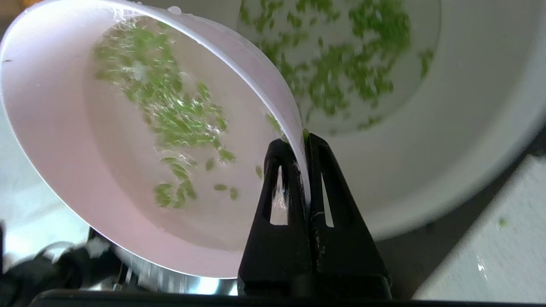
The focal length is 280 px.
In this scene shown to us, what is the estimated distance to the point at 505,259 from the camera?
0.30m

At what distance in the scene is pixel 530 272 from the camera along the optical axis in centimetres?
29.6

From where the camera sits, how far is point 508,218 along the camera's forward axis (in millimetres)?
288

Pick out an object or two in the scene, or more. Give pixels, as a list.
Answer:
- bowl (128, 170)

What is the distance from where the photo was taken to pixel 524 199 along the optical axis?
0.28m

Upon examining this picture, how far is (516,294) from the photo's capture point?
0.31 m

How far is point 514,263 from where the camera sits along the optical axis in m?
0.30
